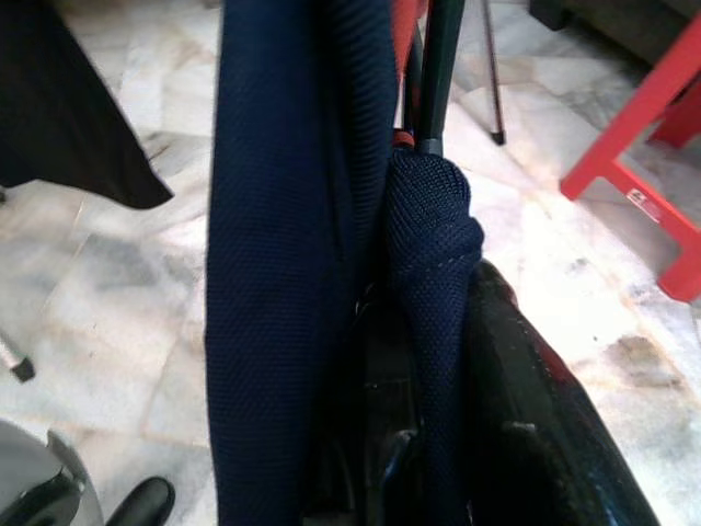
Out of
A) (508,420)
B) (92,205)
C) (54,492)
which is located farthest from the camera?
(92,205)

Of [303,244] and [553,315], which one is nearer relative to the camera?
[303,244]

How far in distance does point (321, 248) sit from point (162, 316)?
79.2 centimetres

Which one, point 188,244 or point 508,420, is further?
point 188,244

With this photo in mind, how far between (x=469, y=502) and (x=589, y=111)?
1.200 m

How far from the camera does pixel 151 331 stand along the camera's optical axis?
757 millimetres

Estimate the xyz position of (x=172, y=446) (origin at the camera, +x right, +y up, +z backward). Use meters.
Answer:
(-0.275, -0.285, -0.666)

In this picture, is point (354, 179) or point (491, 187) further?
point (491, 187)

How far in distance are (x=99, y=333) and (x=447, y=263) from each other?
84.1 cm

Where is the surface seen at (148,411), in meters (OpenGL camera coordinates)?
(-0.325, -0.241, -0.694)

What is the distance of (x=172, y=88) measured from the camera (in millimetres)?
1075

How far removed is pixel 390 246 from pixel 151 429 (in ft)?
2.419

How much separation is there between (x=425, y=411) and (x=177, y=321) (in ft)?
2.568

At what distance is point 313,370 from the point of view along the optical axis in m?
0.062

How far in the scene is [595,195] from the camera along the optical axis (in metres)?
0.923

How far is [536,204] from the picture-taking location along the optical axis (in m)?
0.913

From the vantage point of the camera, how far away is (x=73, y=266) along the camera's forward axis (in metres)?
0.819

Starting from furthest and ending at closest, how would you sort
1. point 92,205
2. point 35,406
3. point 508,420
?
1. point 92,205
2. point 35,406
3. point 508,420

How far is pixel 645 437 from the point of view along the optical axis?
68.4cm

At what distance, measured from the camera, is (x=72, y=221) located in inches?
34.63

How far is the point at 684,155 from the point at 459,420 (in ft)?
3.926

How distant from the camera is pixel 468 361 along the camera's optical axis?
62mm

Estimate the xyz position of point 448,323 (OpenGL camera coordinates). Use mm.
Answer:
(14, -9, -63)
